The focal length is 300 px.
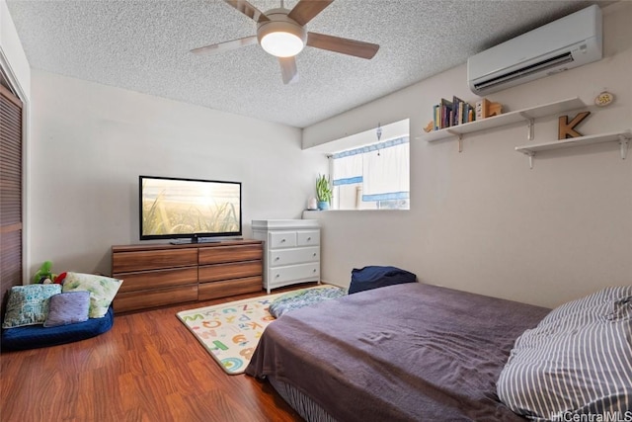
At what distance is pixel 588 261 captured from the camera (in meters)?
2.08

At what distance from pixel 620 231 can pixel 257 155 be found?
12.8ft

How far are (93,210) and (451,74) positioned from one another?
3998 millimetres

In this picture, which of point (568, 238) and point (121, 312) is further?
point (121, 312)

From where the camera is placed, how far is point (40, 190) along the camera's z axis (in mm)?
2980

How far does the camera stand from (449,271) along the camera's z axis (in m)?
2.89

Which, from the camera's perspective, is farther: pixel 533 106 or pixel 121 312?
pixel 121 312

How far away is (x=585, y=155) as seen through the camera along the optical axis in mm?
2102

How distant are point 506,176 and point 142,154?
384 cm

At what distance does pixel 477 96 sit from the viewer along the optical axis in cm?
269

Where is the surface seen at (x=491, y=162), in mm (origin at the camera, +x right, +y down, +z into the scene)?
(1541, -425, 2598)

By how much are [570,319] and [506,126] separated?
5.63 feet

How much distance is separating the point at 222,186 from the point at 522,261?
131 inches

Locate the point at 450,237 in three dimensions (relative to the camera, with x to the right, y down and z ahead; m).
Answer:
(1.32, 0.26, 2.89)

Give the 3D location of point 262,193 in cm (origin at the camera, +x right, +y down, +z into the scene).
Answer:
(-81, -27, 446)

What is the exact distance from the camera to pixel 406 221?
130 inches

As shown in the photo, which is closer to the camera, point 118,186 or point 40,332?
point 40,332

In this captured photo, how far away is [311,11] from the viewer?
5.09 ft

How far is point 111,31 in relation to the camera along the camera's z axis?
2293mm

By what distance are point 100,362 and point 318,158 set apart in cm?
388

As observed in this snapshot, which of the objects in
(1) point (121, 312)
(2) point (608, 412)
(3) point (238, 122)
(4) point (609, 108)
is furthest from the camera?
(3) point (238, 122)

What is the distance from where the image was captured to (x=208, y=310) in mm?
3125

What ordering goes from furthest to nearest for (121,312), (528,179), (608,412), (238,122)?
(238,122)
(121,312)
(528,179)
(608,412)
